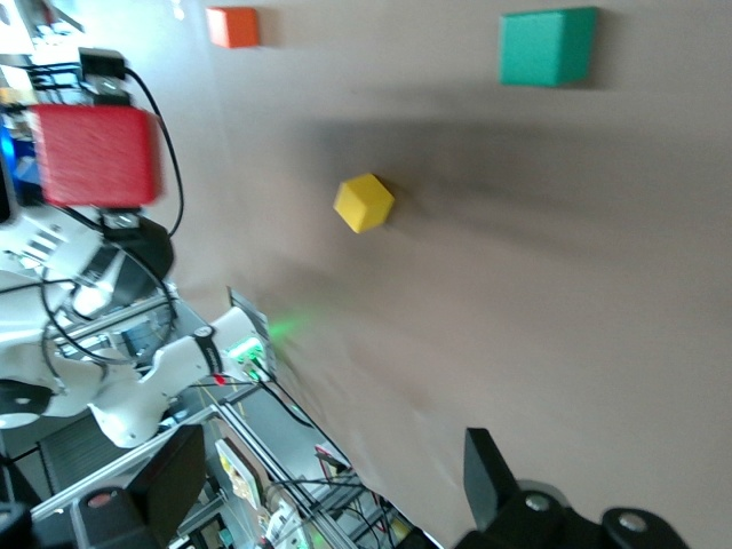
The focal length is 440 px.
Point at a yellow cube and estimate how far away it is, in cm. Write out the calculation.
Location: (363, 201)
Edge pixels: (343, 220), (384, 184)
Size in the image = √((384 - 343)² + (220 - 184)²) = 55 px
True size ≈ 6.9 cm
Depth = focal length · true size / size in the image = 440 · 6.9 / 55 = 55.2 cm
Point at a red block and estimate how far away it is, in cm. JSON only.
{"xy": [95, 156], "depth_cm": 21.9}
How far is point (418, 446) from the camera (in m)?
0.76
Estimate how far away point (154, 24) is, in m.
0.89
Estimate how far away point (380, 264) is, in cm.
63.6
